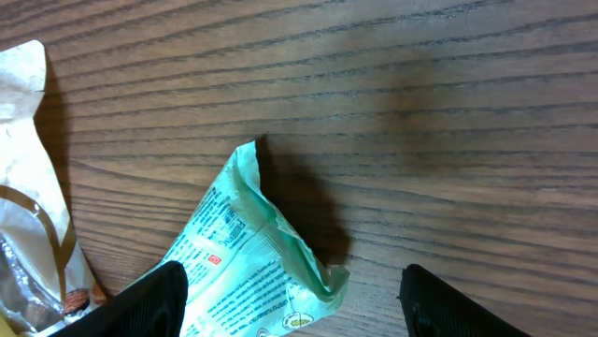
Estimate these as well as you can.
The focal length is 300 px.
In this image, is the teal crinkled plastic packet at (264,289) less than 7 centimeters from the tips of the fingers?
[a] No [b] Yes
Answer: b
